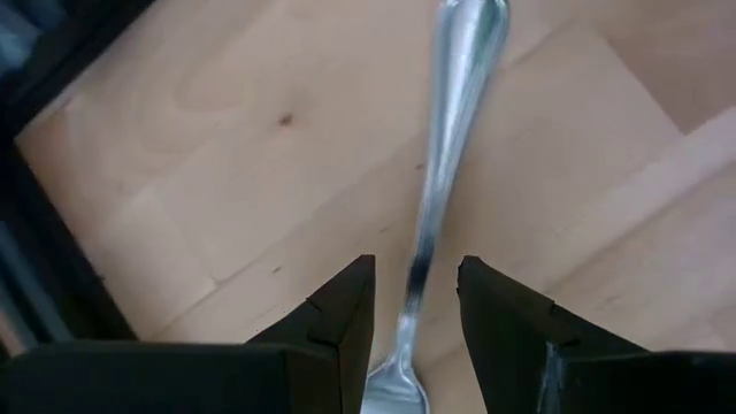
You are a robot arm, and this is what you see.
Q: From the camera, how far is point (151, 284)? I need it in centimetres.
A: It's roughly 14 centimetres from the lens.
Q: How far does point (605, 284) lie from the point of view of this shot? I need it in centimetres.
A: Maybe 11 centimetres.
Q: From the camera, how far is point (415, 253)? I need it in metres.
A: Around 0.12 metres.
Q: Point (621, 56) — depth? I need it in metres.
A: Maybe 0.11 metres.
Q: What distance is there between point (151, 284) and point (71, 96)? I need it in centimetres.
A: The distance is about 8 centimetres.
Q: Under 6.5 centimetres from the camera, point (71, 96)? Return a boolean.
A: False
